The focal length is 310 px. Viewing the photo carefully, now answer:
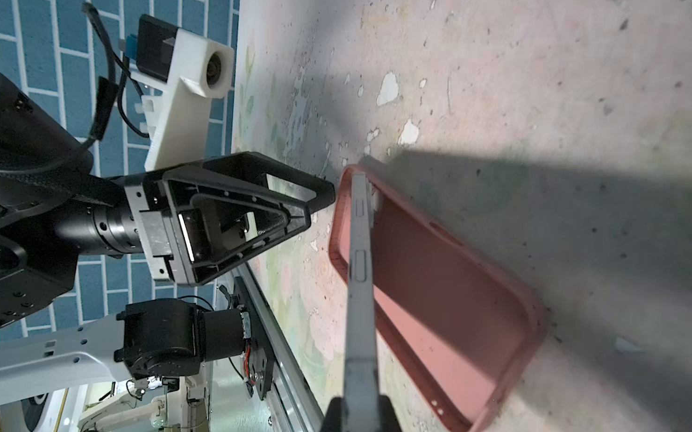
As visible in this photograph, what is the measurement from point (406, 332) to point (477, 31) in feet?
0.47

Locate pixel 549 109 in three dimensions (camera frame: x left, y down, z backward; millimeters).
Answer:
(-74, -36, -114)

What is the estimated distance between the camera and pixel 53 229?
0.22m

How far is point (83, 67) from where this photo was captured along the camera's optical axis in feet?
1.74

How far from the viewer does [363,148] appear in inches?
8.64

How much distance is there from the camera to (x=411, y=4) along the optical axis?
0.18 metres

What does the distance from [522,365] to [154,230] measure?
196mm

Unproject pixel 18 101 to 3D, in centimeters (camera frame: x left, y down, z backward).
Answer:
(17.2, -5.6, -17.6)

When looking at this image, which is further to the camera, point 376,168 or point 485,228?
point 376,168

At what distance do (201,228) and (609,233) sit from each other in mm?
192

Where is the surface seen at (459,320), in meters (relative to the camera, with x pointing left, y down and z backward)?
(-0.053, 0.046, -0.143)

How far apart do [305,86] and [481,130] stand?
0.21 metres

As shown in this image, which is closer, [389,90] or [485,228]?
[485,228]

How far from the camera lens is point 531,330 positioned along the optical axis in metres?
0.11

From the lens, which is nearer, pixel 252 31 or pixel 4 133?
pixel 4 133

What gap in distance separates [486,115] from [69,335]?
446mm

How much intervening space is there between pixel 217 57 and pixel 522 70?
0.557 feet

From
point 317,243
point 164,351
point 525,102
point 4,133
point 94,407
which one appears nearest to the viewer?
point 525,102

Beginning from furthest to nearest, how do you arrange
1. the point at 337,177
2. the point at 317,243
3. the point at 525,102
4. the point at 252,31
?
the point at 252,31
the point at 317,243
the point at 337,177
the point at 525,102

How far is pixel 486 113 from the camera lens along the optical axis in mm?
137

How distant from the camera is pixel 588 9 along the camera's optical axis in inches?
4.13

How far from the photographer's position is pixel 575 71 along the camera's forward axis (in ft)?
0.35

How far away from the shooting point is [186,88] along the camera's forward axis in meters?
0.20
